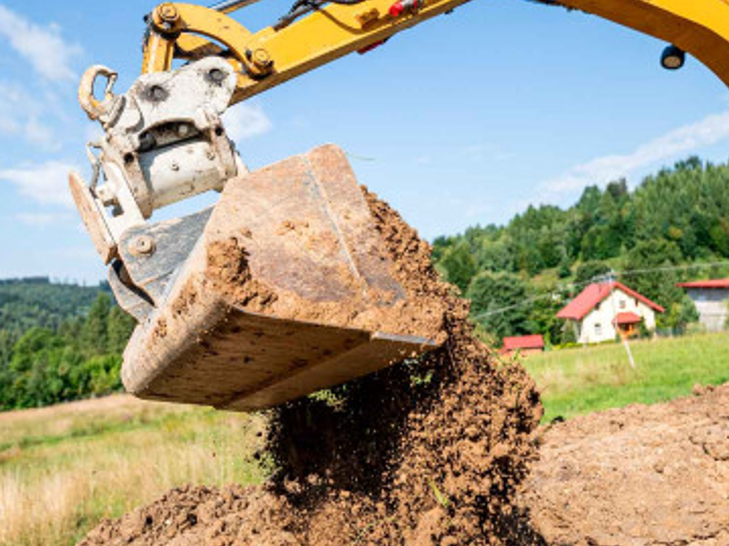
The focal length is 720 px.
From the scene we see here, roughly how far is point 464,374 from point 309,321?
1.09m

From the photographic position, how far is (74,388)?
179ft

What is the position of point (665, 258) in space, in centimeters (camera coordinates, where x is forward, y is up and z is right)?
(7605, 148, 3081)

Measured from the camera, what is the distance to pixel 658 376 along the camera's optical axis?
15.4 m

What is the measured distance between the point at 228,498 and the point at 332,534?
2.18 meters

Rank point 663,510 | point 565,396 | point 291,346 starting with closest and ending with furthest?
point 291,346 → point 663,510 → point 565,396

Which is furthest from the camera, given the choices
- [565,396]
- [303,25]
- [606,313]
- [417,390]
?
[606,313]

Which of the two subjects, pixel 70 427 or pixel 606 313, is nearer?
pixel 70 427

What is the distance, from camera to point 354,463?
3395 mm

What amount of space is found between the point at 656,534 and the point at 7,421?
32.9 m

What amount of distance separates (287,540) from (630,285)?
5920 cm

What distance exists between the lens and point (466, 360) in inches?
129

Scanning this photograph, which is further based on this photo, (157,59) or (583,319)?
(583,319)

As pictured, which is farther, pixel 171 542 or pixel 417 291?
pixel 171 542

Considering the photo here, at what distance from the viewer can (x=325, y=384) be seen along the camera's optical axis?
128 inches

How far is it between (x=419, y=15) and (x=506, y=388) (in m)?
2.36

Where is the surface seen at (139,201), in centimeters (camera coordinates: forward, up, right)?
(332, 33, -105)

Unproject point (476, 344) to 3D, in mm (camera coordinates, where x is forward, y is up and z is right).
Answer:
(3365, -327, 511)

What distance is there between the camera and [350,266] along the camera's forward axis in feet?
8.36

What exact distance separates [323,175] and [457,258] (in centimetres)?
7023

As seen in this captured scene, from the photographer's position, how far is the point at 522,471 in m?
3.43

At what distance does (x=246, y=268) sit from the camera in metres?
2.34

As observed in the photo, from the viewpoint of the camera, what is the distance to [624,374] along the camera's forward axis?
51.8ft
